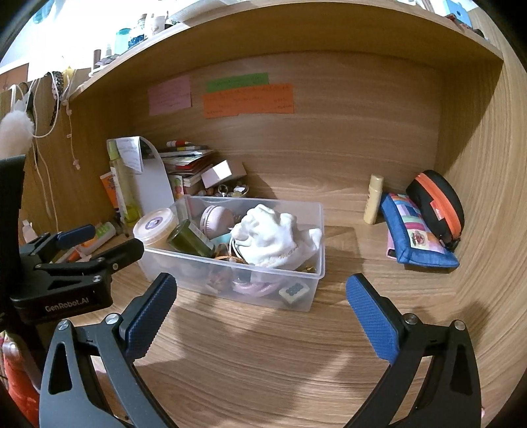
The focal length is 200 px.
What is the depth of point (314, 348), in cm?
18.7
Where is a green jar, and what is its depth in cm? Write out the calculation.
Pixel: (187, 239)
Edges: (183, 252), (203, 233)
Span in the image = sqrt((203 - 183)**2 + (252 - 233)**2) = 28 px
Physical span ~ 3.3 cm
Depth = focal length * physical span / span in the image = 200 * 3.3 / 28 = 23.6 cm
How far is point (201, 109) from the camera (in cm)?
41.1
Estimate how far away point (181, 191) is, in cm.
40.3
